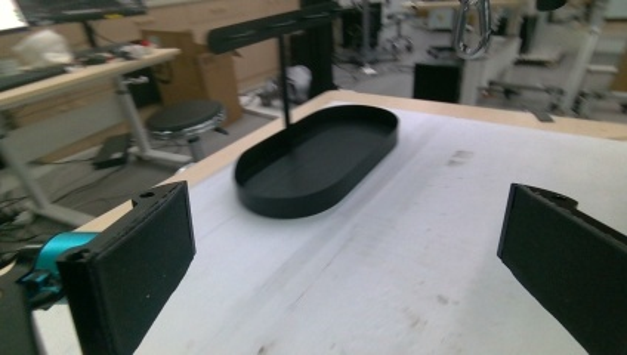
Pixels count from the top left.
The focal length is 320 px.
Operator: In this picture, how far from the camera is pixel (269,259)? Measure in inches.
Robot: 12.3 in from the camera.
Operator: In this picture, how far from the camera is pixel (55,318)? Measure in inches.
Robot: 10.9 in from the camera.
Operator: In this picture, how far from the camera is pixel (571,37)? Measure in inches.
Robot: 112.5 in from the camera.
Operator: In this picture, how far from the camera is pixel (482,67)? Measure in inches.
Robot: 72.0 in from the camera.
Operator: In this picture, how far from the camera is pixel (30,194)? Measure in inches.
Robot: 58.5 in from the camera.
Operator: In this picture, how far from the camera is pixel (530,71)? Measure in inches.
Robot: 102.8 in from the camera.
